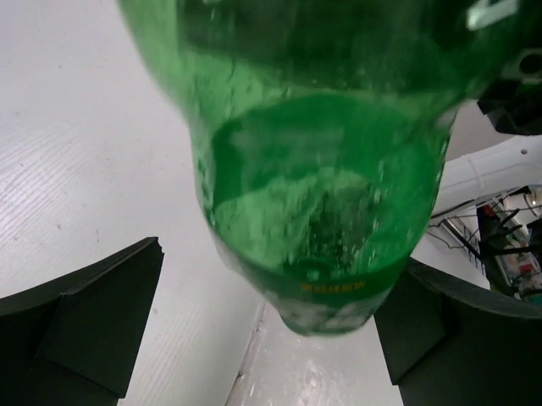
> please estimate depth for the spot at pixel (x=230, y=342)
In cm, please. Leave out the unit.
37.4
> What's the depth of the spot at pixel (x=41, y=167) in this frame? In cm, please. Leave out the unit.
32.7
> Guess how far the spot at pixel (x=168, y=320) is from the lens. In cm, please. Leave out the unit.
34.2
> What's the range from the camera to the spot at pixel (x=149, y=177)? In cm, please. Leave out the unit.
39.8
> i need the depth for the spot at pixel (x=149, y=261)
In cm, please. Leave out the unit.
13.6
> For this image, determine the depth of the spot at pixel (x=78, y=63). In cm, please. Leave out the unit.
40.3
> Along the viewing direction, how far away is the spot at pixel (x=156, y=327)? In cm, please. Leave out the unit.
33.1
